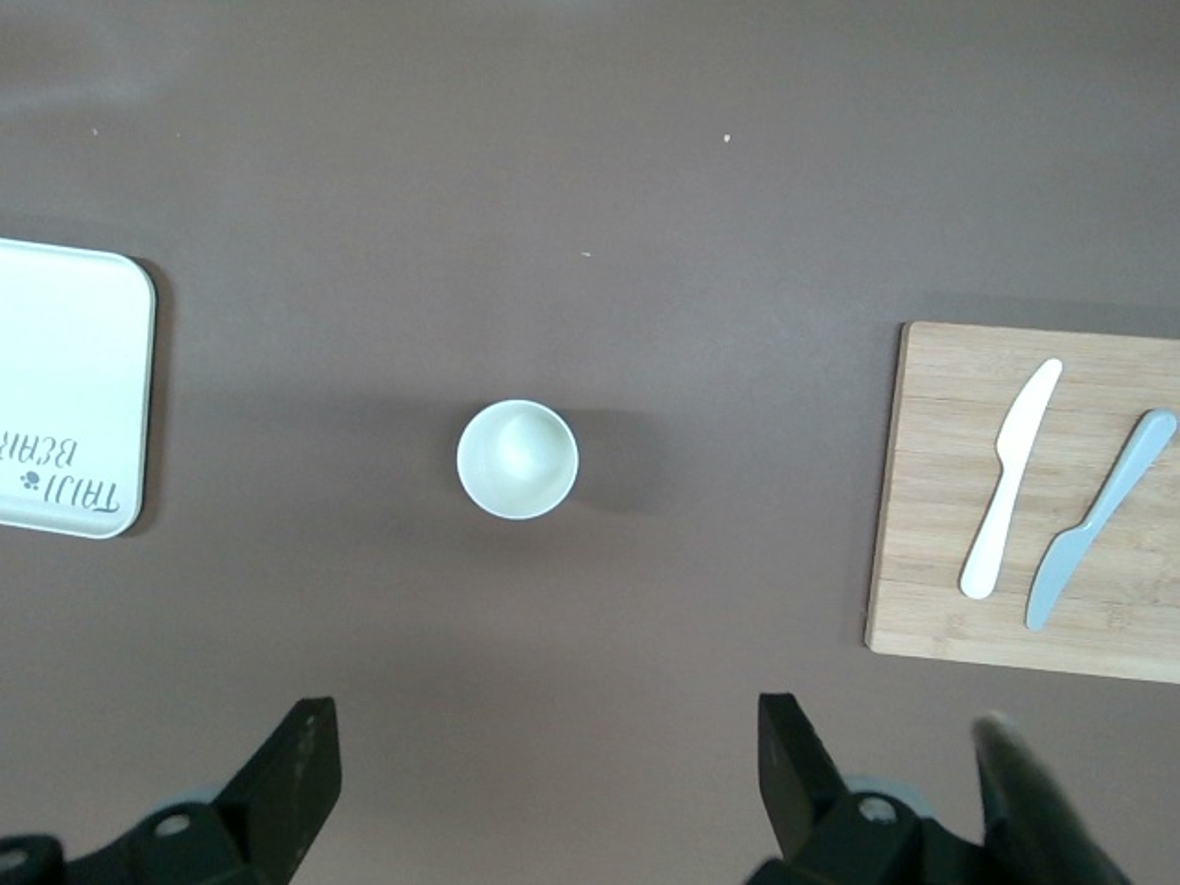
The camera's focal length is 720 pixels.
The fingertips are 14.6 in off the table.
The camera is 20.7 in above the table.
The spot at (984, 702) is 0.0 in above the table.
